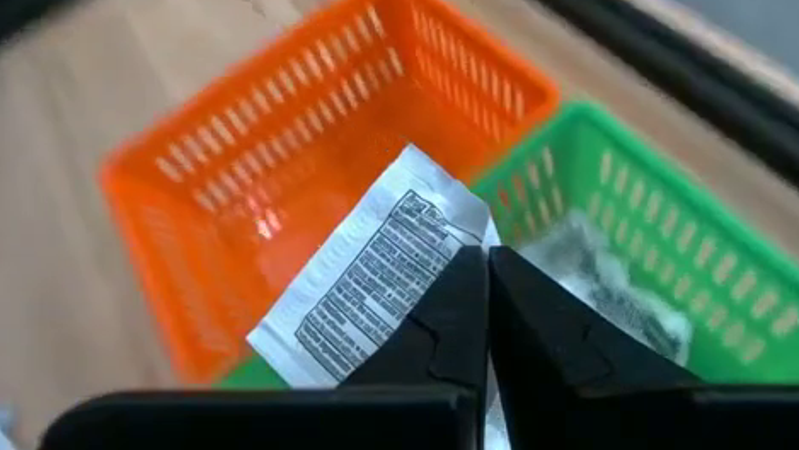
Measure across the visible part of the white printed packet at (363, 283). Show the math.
Physical size ≈ 5.2 cm
Edges: (276, 371), (463, 184)
Size in pixels = sqrt((463 - 276)^2 + (371 - 184)^2) = 264 px
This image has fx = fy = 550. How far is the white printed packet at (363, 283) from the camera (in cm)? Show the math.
Depth = focal length * physical size / size in pixels = 550 * 5.2 / 264 = 10.8 cm
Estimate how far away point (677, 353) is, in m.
0.183
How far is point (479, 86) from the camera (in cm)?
22.9
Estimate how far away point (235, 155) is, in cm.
25.2
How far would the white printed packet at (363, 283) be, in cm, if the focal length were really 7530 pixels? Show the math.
Depth = focal length * physical size / size in pixels = 7530 * 5.2 / 264 = 148.3 cm
